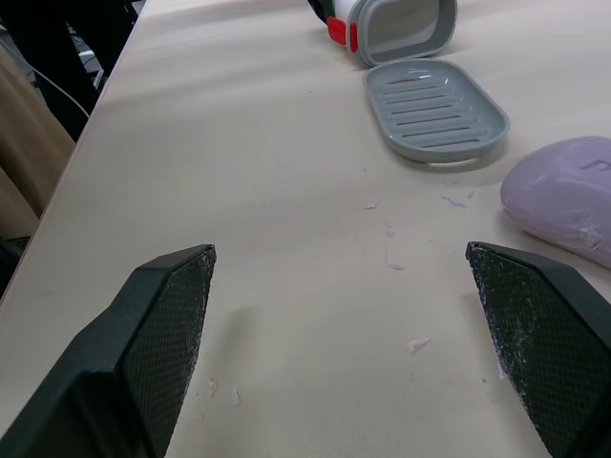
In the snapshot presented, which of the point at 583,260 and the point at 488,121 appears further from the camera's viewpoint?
the point at 488,121

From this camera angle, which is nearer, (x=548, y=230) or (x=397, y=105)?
(x=548, y=230)

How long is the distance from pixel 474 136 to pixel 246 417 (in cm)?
15.3

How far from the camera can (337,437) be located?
0.10 metres

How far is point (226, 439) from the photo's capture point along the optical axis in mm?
97

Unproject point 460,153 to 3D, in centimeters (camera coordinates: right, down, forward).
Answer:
(6.7, -3.4, 16.4)

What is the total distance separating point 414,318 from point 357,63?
20.5cm

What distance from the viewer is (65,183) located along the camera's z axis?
0.20 m

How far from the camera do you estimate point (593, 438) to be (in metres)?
0.06

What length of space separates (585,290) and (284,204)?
0.377 ft

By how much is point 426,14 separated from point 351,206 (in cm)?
17.2

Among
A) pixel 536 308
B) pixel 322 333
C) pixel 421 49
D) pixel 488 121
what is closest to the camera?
pixel 536 308

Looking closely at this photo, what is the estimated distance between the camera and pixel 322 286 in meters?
0.13

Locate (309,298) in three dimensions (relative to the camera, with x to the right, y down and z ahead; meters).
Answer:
(0.001, 0.023, 0.125)

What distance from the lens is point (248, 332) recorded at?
119mm

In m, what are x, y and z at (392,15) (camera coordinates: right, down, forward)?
(0.056, -0.140, 0.241)

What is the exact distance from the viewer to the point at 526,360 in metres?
0.07

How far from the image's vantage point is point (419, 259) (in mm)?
132

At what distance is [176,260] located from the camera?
8.2 centimetres

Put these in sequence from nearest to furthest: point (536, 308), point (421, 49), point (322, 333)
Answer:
1. point (536, 308)
2. point (322, 333)
3. point (421, 49)

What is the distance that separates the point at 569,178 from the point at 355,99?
0.14 meters

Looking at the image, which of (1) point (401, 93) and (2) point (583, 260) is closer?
(2) point (583, 260)
